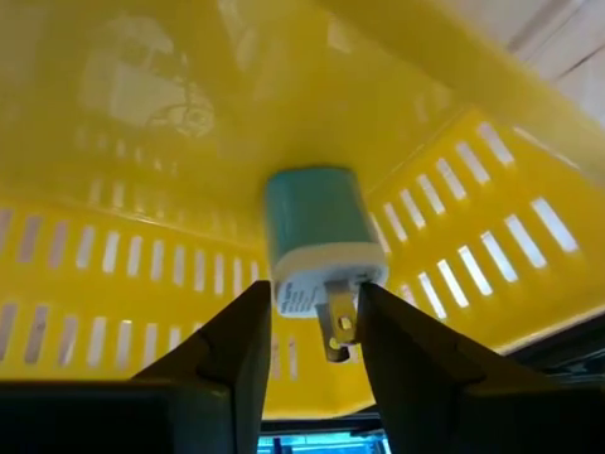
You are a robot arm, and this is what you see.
Tell me which is closer to the gripper: the yellow tray at (24, 189) or the teal-and-white plug adapter at (314, 240). Answer: The teal-and-white plug adapter
